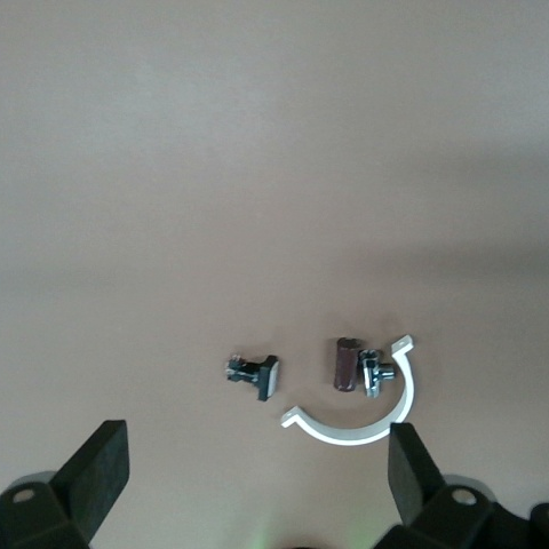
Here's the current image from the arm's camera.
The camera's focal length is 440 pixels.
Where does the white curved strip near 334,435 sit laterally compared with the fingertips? 7.3 cm right
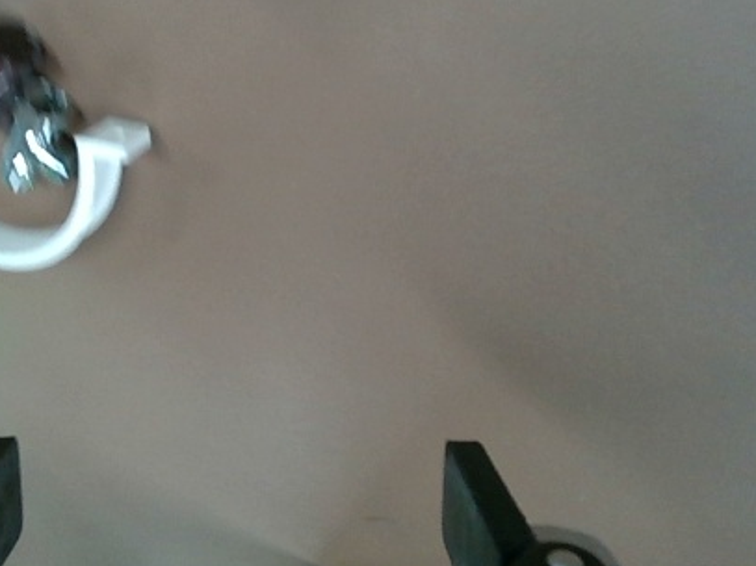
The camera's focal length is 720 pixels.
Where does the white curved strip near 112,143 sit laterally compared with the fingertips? 6.6 cm left
